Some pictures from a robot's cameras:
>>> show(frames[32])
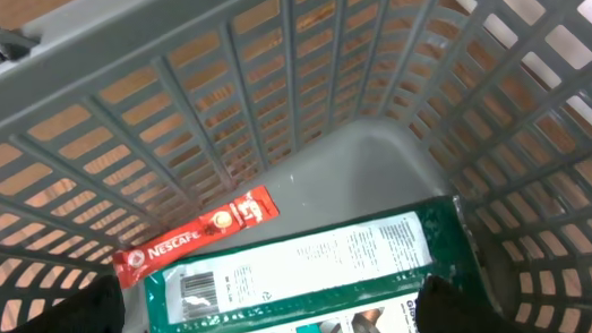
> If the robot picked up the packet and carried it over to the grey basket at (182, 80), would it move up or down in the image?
Up.
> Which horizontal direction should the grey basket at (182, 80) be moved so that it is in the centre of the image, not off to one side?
Right.
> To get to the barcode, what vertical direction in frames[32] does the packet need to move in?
Down.
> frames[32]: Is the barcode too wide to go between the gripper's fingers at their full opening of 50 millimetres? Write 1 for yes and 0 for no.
0
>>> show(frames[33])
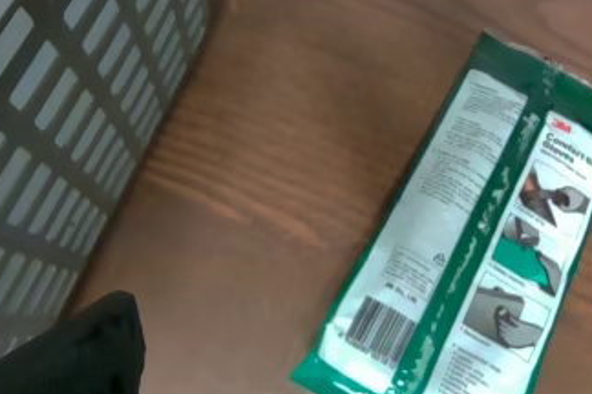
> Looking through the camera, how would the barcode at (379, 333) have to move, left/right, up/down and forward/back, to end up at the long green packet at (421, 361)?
26 millimetres to the right, 17 millimetres down and 3 millimetres back.
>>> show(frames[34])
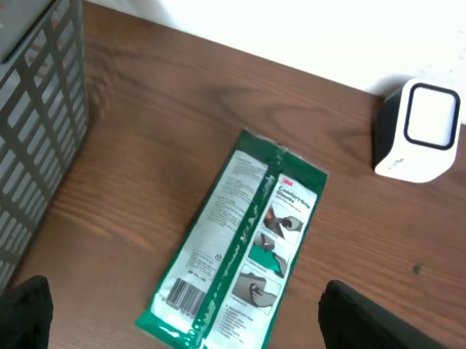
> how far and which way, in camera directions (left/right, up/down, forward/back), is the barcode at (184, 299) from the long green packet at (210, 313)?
28 millimetres to the left, 15 millimetres up and 2 millimetres forward.
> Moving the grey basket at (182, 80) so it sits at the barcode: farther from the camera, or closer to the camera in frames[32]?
Farther.
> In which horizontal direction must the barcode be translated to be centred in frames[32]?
Right.
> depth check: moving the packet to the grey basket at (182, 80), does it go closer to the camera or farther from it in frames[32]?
Closer.
